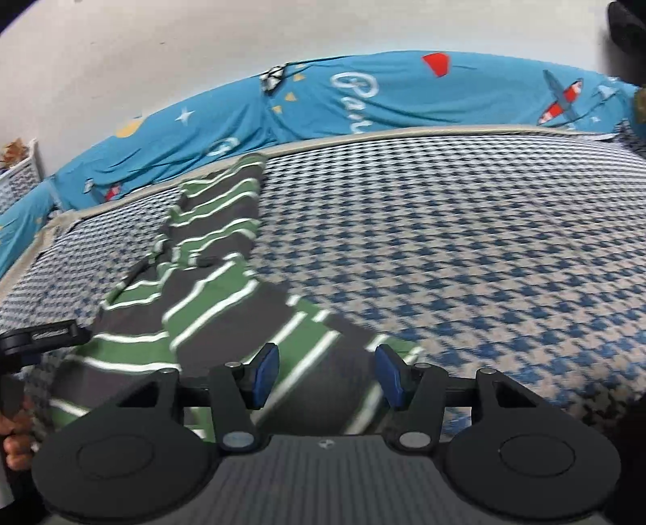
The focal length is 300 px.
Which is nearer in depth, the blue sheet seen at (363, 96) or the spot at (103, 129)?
The blue sheet seen at (363, 96)
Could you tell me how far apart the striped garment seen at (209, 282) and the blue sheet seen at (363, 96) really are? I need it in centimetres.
45.2 centimeters
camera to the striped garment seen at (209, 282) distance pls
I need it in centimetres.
23.9 centimeters
